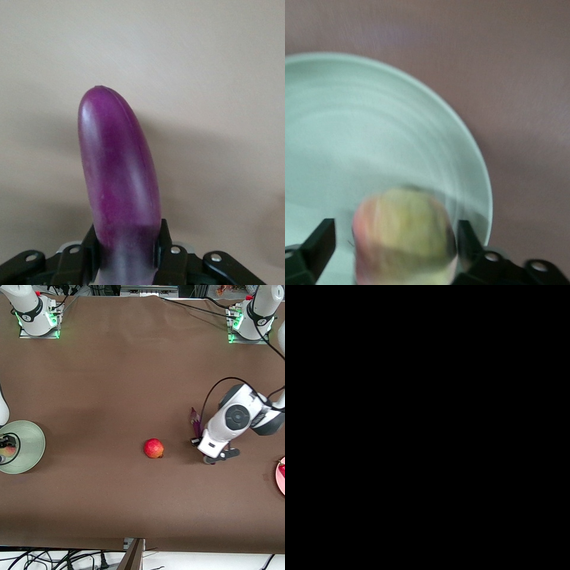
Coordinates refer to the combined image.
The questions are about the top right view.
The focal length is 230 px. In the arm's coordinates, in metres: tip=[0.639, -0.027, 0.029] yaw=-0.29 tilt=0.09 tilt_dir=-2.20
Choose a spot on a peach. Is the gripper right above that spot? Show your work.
Peach: at (403, 237)
Spot straight below the gripper: (398, 227)
Offset right in the image ~ 0.005 m
Offset up in the image ~ 0.011 m (measured parallel to the ground, though from here the point appears below the landing spot)
Image right, in the arm's axes = (cos(yaw), sin(yaw)) = (cos(-0.29), sin(-0.29)) = (0.958, -0.286)
Image up, in the arm's axes = (-sin(yaw), cos(yaw)) = (0.286, 0.958)
Move = offset right * image right + offset up * image up = 0.005 * (0.958, -0.286) + 0.011 * (0.286, 0.958) = (0.008, 0.009) m
Goal = tip + move = (0.639, -0.027) + (0.008, 0.009) = (0.647, -0.018) m
Length of the move = sqrt(0.008**2 + 0.009**2) = 0.012 m
Lined up (within 0.02 m)? 0.012 < 0.02, so yes
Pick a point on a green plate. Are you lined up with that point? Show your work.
Green plate: at (341, 136)
Spot straight below the gripper: (398, 227)
Offset right in the image ~ -0.045 m
Offset up in the image ~ 0.061 m
Image right, in the arm's axes = (cos(yaw), sin(yaw)) = (cos(-0.29), sin(-0.29)) = (0.958, -0.286)
Image up, in the arm's axes = (-sin(yaw), cos(yaw)) = (0.286, 0.958)
Move = offset right * image right + offset up * image up = -0.045 * (0.958, -0.286) + 0.061 * (0.286, 0.958) = (-0.026, 0.071) m
Goal = tip + move = (0.639, -0.027) + (-0.026, 0.071) = (0.613, 0.044) m
Length of the move = sqrt((-0.026)**2 + 0.071**2) = 0.076 m
Lined up (within 0.02 m)? 0.076 >= 0.02, so no
